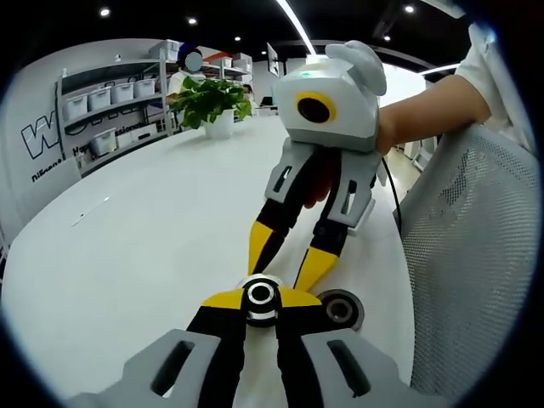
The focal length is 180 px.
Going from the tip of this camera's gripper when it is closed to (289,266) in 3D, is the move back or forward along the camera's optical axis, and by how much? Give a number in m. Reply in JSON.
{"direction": "forward", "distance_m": 0.051}

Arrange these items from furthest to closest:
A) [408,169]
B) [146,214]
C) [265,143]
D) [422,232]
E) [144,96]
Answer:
1. [408,169]
2. [144,96]
3. [265,143]
4. [146,214]
5. [422,232]

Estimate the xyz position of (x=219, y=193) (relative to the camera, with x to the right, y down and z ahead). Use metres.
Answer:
(-0.082, -0.023, 0.295)

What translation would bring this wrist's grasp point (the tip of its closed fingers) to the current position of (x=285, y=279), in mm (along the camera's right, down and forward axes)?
(12, 7, 38)

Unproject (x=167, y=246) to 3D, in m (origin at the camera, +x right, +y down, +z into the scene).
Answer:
(-0.121, 0.048, 0.190)

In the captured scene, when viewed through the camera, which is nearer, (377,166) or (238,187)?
(377,166)

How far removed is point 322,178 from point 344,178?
0.134 feet

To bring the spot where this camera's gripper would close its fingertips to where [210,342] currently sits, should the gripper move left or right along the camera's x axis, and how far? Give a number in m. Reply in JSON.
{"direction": "left", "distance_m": 0.025}

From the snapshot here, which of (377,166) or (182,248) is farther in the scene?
(182,248)

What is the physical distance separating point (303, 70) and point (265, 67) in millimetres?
5914

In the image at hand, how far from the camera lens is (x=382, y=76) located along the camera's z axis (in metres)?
0.077

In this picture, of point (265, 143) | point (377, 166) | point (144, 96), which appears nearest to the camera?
point (377, 166)

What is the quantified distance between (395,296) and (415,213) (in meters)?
0.133

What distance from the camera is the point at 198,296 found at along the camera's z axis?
0.138 metres

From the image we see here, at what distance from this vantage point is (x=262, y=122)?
1.128 m

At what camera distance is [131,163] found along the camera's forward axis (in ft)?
1.890

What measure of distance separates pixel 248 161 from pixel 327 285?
0.352 meters

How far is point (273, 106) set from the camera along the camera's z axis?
5.950 ft

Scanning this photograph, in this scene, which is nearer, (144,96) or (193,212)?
(193,212)

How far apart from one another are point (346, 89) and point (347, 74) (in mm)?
13

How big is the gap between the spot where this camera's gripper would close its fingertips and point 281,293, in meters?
0.020

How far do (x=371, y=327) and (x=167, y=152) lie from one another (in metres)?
0.779

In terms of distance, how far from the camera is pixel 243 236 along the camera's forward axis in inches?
8.07

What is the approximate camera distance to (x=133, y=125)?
191.0cm

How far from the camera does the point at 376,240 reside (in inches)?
7.27

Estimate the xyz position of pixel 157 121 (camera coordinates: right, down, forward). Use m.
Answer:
(-1.703, -1.326, 2.158)

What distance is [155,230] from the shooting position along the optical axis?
216 mm
